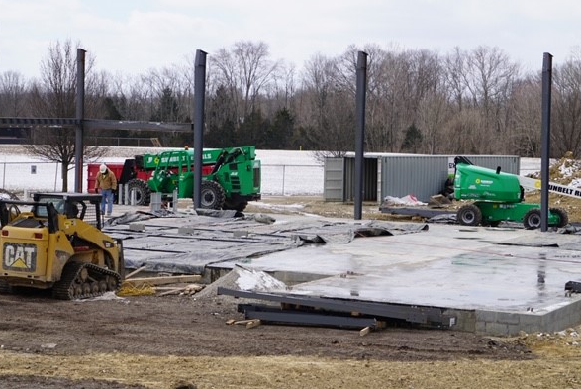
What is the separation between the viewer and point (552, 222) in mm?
29390

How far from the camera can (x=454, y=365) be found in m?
10.9

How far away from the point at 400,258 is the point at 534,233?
8.37m

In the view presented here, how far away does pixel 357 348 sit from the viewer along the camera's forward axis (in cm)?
1181

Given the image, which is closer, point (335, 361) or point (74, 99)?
point (335, 361)

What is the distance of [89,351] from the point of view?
37.2ft

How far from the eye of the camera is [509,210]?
3043 cm

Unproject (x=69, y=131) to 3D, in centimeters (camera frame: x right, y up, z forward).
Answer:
(-898, 258, 3906)

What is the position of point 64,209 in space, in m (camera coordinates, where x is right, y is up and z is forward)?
(-3.67, -0.24, 15.63)

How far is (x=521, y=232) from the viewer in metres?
27.0

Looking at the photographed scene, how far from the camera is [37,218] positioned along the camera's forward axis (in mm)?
15502

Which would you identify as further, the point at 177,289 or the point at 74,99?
the point at 74,99

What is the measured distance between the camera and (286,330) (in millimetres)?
13268

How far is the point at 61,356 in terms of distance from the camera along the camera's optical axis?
11.0m

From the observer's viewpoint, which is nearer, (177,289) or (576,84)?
(177,289)

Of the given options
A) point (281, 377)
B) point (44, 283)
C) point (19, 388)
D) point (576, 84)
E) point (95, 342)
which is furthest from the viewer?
point (576, 84)

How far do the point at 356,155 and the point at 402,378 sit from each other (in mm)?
21024

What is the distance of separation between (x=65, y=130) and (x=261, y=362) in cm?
3003

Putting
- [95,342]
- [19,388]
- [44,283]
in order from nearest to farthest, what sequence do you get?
[19,388], [95,342], [44,283]

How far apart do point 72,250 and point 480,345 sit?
22.6 ft

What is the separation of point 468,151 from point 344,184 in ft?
91.2

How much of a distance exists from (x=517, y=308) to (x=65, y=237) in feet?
23.3

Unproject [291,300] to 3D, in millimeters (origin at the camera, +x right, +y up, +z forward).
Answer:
(14, -1532, 13901)
